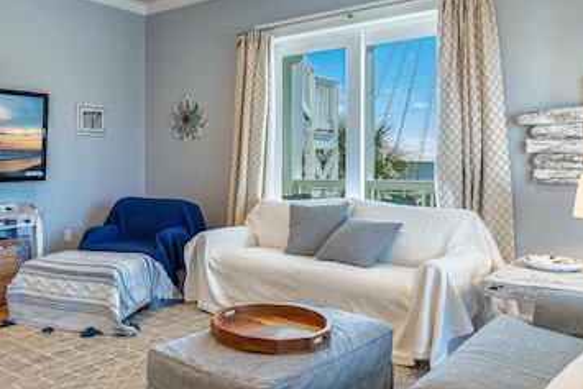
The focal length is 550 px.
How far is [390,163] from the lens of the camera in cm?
435

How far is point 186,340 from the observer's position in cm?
211

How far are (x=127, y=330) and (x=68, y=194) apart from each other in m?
2.03

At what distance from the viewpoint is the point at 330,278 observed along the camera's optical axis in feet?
11.4

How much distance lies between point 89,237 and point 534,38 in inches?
142

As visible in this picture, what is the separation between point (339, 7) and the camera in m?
4.45

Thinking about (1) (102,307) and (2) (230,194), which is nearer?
(1) (102,307)

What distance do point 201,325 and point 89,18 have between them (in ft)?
10.6

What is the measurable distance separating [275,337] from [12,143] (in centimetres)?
340

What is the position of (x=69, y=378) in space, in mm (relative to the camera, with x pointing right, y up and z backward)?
(-1161, -962, -2783)

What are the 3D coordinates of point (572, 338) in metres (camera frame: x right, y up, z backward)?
(1.08, -0.56, -2.26)

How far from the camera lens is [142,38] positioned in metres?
5.68

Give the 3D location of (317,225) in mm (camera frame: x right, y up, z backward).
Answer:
(178, -225, -4024)

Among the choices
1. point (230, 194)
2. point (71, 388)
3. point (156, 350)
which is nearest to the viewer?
point (156, 350)

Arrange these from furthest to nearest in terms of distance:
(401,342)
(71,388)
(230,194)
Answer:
(230,194) > (401,342) > (71,388)

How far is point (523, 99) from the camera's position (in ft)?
12.2

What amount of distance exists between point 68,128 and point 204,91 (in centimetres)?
134

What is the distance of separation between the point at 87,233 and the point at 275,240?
63.5 inches

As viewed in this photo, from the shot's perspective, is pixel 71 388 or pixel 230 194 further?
pixel 230 194

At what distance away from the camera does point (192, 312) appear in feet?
13.6

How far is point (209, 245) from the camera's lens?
163 inches

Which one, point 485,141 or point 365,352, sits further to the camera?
point 485,141

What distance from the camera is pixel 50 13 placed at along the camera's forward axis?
4808 millimetres
